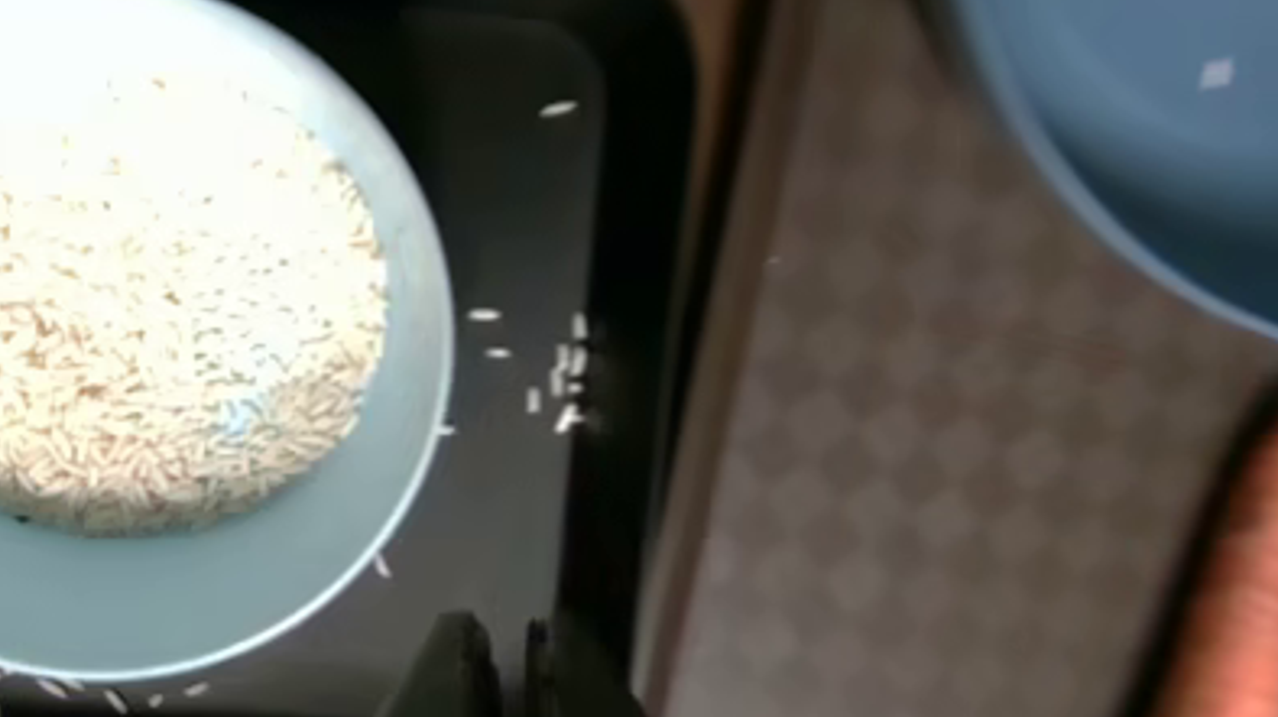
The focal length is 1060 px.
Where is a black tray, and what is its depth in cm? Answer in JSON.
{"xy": [478, 21], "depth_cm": 22.4}
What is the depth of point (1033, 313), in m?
0.241
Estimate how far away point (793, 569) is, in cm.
24.4
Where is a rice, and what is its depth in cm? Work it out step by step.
Location: (131, 287)
Opposite edges: (75, 116), (196, 524)
Apparent size = sqrt((196 - 75)^2 + (524 - 116)^2) = 426 px
Physical size ≈ 8.6 cm
Distance = focal length * physical size / apparent size = 1060 * 8.6 / 426 = 21.4 cm
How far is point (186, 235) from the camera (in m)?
0.211
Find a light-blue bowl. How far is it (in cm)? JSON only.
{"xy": [53, 601], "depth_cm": 19.8}
